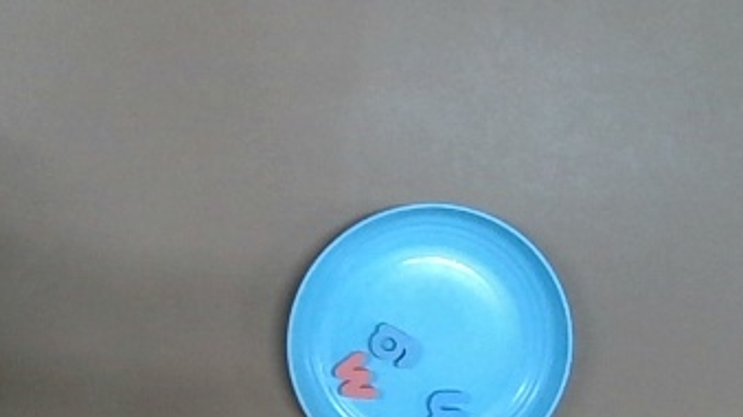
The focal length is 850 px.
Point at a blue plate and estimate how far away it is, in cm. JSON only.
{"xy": [432, 317], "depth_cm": 60.4}
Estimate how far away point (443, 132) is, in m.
0.589
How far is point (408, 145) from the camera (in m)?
0.590
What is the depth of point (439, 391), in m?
0.612
